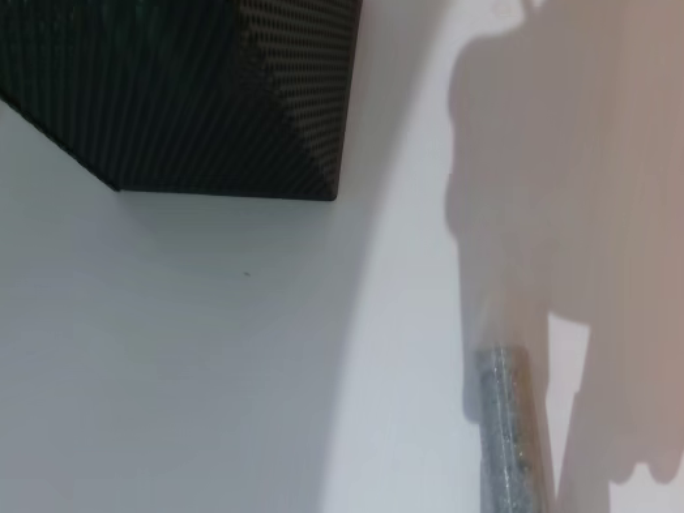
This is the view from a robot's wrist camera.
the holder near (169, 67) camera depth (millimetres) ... 161
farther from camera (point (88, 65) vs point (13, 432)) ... point (13, 432)
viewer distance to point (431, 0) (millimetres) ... 242
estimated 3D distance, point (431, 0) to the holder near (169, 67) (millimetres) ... 110
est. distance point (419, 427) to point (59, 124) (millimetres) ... 118
